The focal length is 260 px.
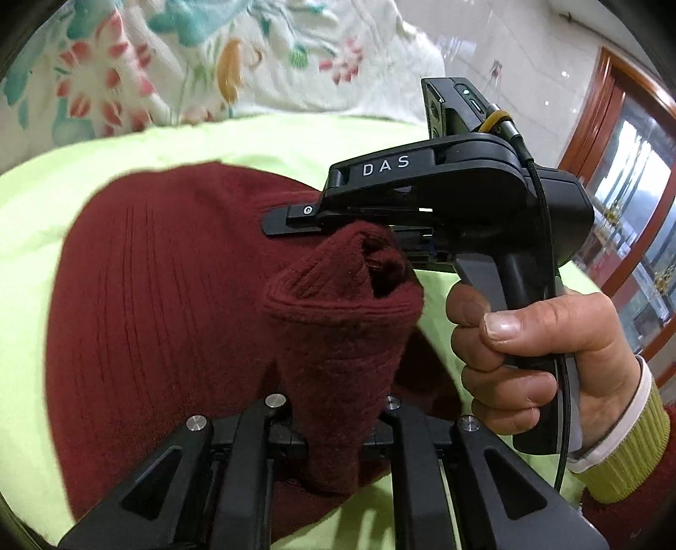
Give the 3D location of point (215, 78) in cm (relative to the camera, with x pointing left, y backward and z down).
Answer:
(18.6, -28.7, -32.7)

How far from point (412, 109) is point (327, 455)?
753 mm

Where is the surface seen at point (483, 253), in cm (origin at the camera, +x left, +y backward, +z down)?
(-6.5, -9.8, -1.3)

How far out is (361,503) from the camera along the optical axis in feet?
0.338

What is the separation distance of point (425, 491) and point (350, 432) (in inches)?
1.11

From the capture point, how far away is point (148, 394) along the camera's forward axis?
0.096 m

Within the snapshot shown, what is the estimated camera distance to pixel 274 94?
369 mm

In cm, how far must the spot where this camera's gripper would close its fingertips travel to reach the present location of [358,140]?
39.4

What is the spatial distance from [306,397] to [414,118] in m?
0.754

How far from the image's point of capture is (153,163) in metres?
0.242

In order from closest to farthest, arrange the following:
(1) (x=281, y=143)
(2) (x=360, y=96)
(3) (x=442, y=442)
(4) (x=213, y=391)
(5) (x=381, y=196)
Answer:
(3) (x=442, y=442)
(5) (x=381, y=196)
(4) (x=213, y=391)
(1) (x=281, y=143)
(2) (x=360, y=96)

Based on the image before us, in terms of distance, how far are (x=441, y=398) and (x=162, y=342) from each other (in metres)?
0.168

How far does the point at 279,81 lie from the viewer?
1.177 feet

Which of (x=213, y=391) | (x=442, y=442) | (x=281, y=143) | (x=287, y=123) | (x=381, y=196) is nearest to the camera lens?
(x=442, y=442)

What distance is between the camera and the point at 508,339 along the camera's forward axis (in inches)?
3.08

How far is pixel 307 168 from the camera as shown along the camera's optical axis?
299 millimetres

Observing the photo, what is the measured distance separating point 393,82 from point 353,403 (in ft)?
2.256

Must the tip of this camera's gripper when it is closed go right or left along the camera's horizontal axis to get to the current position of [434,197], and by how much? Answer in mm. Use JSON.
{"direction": "right", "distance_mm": 35}

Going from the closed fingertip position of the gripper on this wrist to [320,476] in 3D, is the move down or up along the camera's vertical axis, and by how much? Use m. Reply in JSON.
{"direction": "down", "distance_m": 0.032}

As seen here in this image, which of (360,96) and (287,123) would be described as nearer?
(287,123)

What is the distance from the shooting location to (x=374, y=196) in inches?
3.50

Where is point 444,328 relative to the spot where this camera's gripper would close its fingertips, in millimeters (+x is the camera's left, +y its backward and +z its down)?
(-87, -56, 0)

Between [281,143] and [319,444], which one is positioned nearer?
[319,444]

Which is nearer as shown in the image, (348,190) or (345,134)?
(348,190)

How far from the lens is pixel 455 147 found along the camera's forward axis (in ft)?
0.215

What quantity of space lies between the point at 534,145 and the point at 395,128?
1.369m

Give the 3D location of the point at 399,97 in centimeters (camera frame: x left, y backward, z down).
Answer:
(-16.9, -52.1, -47.1)
